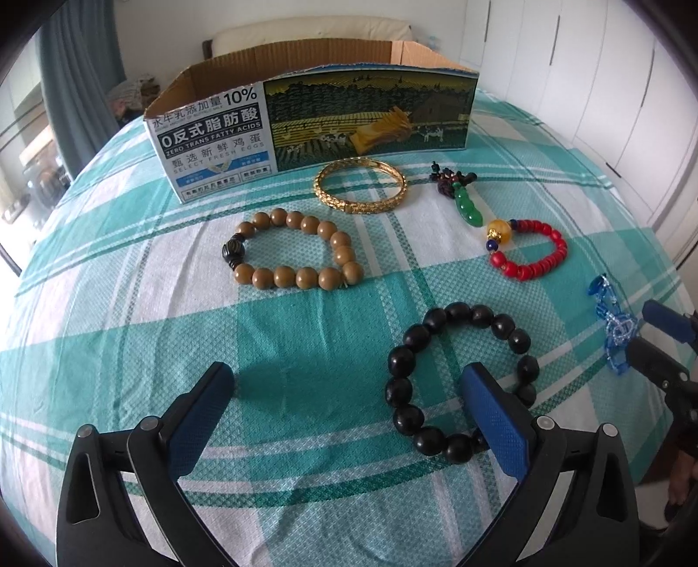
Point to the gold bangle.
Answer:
(362, 204)

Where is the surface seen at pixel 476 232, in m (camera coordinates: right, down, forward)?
(0.087, -0.038, 0.162)

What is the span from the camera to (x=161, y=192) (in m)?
0.199

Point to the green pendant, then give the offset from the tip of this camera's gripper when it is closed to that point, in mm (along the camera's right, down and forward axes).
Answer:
(467,207), offset (83, -91, 36)

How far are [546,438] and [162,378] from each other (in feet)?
0.530

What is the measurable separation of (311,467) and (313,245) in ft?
0.383

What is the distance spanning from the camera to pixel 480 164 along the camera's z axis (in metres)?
0.215

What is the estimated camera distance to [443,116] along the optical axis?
0.193m

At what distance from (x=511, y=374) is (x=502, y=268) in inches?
2.48

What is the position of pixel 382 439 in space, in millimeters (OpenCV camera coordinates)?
(15, 61, 97)

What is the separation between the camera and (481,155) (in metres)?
0.227

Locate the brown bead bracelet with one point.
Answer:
(305, 276)

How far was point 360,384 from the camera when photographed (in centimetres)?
11.0

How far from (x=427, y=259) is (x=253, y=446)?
0.429ft

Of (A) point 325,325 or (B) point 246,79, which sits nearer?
(A) point 325,325

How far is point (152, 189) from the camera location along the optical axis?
205 mm

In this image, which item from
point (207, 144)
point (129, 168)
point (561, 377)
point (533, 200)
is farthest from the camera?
point (129, 168)

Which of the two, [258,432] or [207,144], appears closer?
[258,432]

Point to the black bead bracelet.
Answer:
[453, 312]

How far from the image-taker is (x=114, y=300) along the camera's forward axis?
5.24 inches

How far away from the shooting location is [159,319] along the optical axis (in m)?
0.126

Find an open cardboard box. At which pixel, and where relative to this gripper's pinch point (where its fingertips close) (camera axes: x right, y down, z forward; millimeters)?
(370,117), offset (19, -169, 50)
